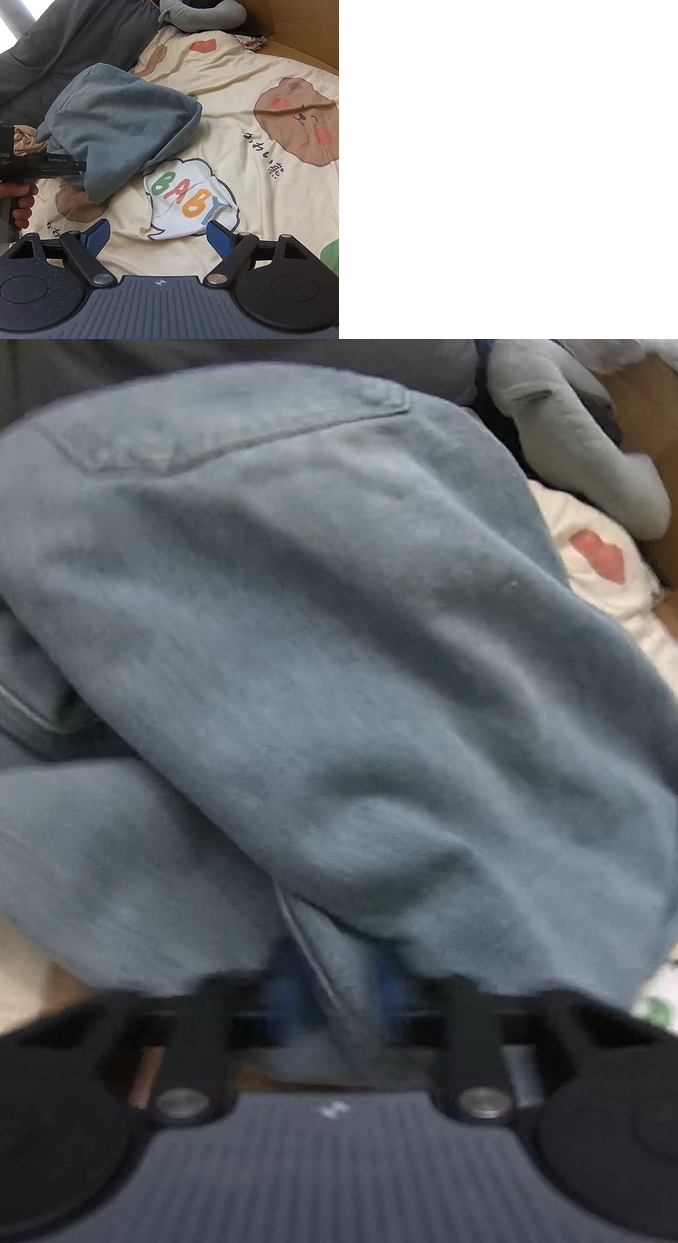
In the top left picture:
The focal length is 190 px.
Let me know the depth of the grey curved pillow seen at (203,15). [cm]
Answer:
The distance between the lens and the grey curved pillow seen at (203,15) is 44.2 centimeters.
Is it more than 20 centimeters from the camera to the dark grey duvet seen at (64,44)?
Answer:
yes
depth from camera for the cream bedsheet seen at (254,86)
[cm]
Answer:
In camera coordinates, the cream bedsheet seen at (254,86) has a depth of 36.1 centimeters.
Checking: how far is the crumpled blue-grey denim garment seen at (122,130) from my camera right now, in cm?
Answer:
The crumpled blue-grey denim garment seen at (122,130) sits 34.5 centimeters from the camera.
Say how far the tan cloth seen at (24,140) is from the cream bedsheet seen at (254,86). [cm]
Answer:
As the crow flies, the tan cloth seen at (24,140) to the cream bedsheet seen at (254,86) is 66.8 centimeters.
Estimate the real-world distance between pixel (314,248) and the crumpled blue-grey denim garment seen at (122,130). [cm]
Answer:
Taking depth into account, pixel (314,248) and the crumpled blue-grey denim garment seen at (122,130) are 35.7 centimeters apart.
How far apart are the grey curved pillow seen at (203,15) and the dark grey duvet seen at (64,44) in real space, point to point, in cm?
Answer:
The 3D distance between the grey curved pillow seen at (203,15) and the dark grey duvet seen at (64,44) comes to 44.8 centimeters.
